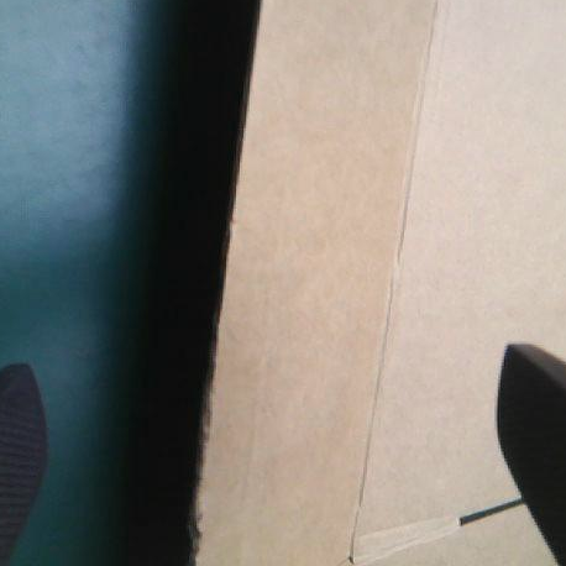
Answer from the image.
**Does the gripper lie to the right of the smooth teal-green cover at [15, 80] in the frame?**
yes

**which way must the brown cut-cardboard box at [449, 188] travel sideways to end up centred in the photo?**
left

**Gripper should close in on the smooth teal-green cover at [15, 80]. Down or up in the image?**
up

